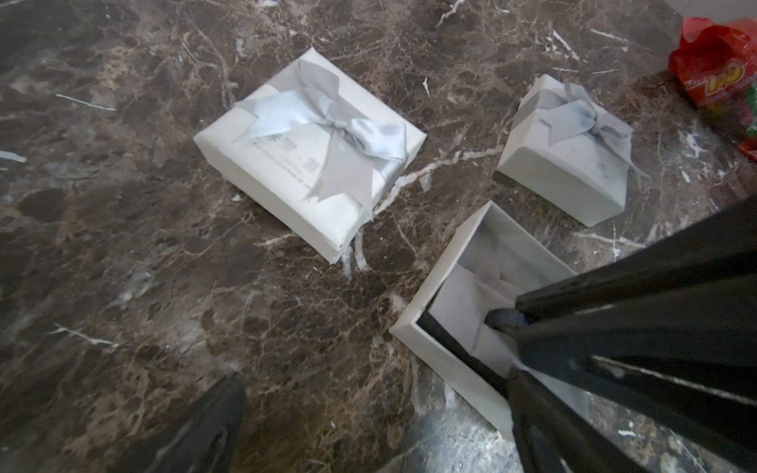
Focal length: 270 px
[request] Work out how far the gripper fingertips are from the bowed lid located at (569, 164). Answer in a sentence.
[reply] The gap between the jaw tips and the bowed lid located at (569, 164) is about 164 millimetres.
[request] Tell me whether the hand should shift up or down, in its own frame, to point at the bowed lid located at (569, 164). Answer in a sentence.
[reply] In gripper coordinates, the vertical direction toward the bowed lid located at (569, 164) is up.
